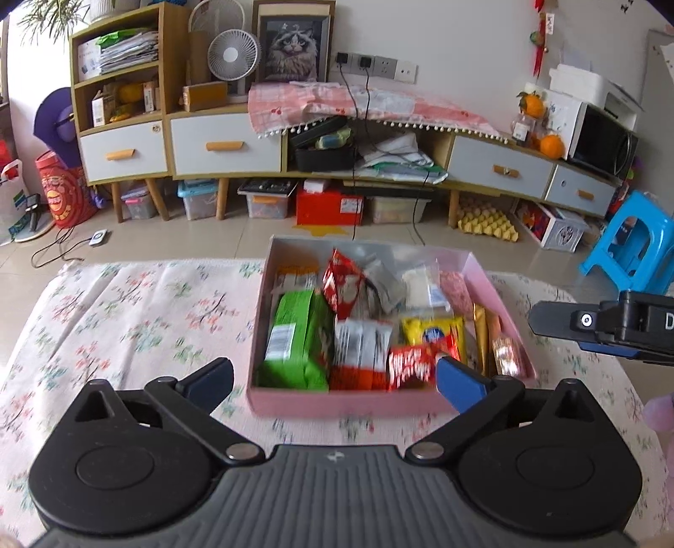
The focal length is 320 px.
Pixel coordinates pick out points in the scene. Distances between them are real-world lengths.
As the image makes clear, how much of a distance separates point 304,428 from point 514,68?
4.793 feet

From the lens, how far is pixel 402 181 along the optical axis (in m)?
0.95

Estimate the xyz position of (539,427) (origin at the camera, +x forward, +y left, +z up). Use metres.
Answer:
(0.060, -0.051, -0.035)

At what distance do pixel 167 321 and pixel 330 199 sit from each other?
0.81 meters

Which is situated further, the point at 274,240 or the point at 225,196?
the point at 225,196

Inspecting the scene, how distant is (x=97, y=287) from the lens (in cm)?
31.6

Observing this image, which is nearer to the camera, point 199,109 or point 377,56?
point 199,109

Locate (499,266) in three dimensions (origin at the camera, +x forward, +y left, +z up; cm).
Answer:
(101.7, -59.6, 7.4)

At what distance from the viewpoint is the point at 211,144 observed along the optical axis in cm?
85.1

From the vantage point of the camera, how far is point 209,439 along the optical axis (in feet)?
0.20

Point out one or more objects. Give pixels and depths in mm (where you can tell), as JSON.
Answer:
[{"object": "red pouch", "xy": [342, 287], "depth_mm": 255}, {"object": "pink box", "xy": [341, 406], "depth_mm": 223}, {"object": "green pack", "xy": [295, 337], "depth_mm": 239}, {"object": "yellow bag", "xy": [434, 336]}, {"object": "red wrapper", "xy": [411, 367], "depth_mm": 224}]

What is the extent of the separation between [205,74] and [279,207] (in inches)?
21.69

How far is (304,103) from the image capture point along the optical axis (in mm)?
815

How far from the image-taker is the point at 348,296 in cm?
25.8

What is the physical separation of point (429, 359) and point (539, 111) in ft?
4.05

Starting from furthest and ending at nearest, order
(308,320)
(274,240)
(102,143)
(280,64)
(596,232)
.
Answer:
(596,232), (280,64), (102,143), (274,240), (308,320)

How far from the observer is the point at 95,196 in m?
0.95

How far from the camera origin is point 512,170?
96.3cm
